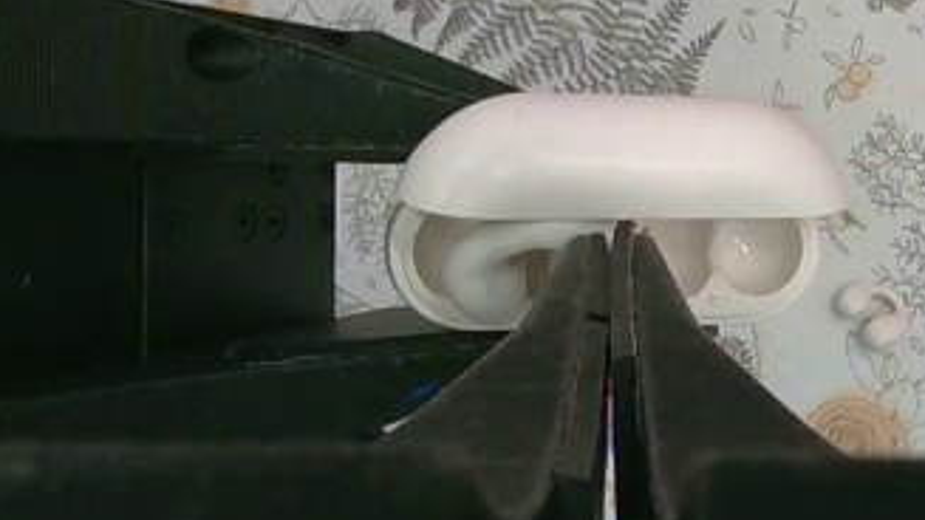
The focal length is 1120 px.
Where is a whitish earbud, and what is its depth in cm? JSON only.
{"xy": [869, 306], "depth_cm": 43.4}
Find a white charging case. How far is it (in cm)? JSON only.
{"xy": [731, 185], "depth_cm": 15.4}
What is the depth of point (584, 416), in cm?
8.7
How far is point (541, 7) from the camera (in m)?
0.47
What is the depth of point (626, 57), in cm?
46.0
